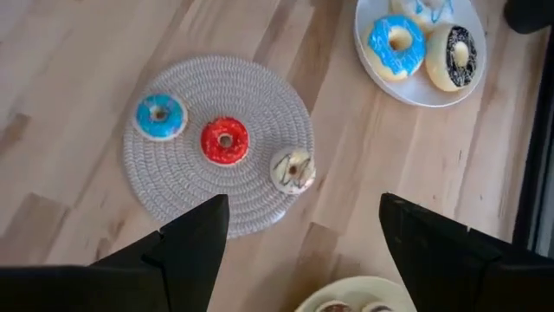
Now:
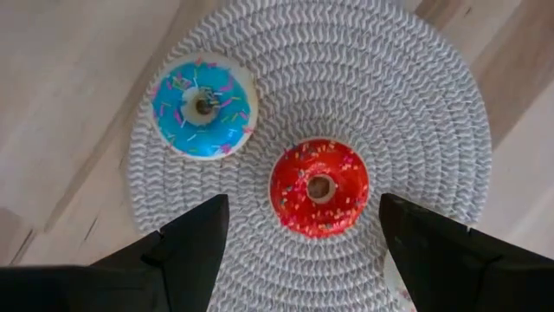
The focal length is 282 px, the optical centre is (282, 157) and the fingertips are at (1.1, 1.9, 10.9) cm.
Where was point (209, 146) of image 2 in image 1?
[166, 129]
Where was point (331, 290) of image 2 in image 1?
[240, 193]
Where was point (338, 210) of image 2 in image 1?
[235, 146]
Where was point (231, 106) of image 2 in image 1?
[174, 111]
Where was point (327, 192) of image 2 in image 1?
[229, 143]
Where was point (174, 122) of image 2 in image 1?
[148, 122]
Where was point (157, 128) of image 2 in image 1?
[139, 128]
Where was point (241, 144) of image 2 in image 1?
[182, 128]
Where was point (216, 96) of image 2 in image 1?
[166, 108]
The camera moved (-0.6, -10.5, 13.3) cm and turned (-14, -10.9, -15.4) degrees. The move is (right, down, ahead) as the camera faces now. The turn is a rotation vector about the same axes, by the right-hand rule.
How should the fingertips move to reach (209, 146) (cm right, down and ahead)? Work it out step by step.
Match in image 1: (166, 129)
Lens distortion: small
Corrected for the turn = (166, 129) rotated by (14, 10.9, 15.4) degrees = (240, 37)
Shift in y = 37 - 146 = -109 px
Pixels from centre = 37 - 157 = -120 px
Depth = (focal length * move down - pixels from centre * move ahead) / shift = (282 * (-10.5) - (-120) * 13.3) / (-109) = (-2961 - (-1596)) / (-109) = -1365 / (-109) = 12.5 cm
Right of the camera = (x - centre x) * depth / focal length = (209 - 282) * 12.5 / 282 = -3.2 cm
Down from the camera = (y - centre y) * depth / focal length = (146 - 157) * 12.5 / 282 = -0.5 cm
From the fingertips = (right, down, depth) - fingertips = (-3.2, -0.5, 12.5) - (1.1, 1.9, 10.9) = (-4.3, -2.4, 1.6) cm
Would closing now pinch that exact spot? no
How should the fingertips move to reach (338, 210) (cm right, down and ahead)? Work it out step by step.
Match in image 1: (235, 146)
Lens distortion: small
Corrected for the turn = (235, 146) rotated by (14, 10.9, 15.4) degrees = (302, 71)
Shift in y = 71 - 210 = -139 px
Pixels from centre = 71 - 157 = -86 px
Depth = (focal length * move down - pixels from centre * move ahead) / shift = (282 * (-10.5) - (-86) * 13.3) / (-139) = (-2961 - (-1143.8)) / (-139) = -1817.2 / (-139) = 13.1 cm
Right of the camera = (x - centre x) * depth / focal length = (338 - 282) * 13.1 / 282 = 2.6 cm
Down from the camera = (y - centre y) * depth / focal length = (210 - 157) * 13.1 / 282 = 2.5 cm
From the fingertips = (right, down, depth) - fingertips = (2.6, 2.5, 13.1) - (1.1, 1.9, 10.9) = (1.5, 0.6, 2.2) cm
Would closing now pinch that exact spot? no
